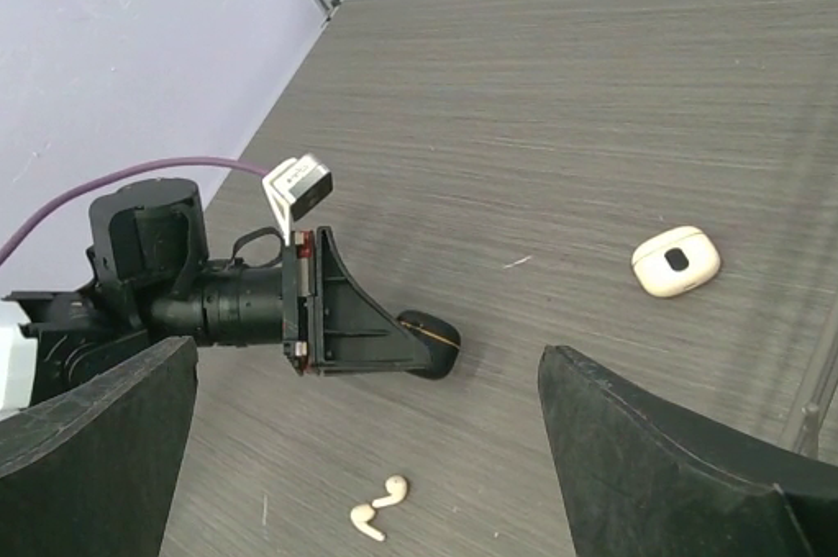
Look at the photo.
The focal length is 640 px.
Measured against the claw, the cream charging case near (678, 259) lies right.
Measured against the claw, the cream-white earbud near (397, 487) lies right.
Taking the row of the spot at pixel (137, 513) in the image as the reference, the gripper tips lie above it.
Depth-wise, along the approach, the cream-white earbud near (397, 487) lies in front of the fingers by 10.5 cm.
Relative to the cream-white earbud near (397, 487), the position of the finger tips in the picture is higher.
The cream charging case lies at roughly 43.6 cm from the camera.
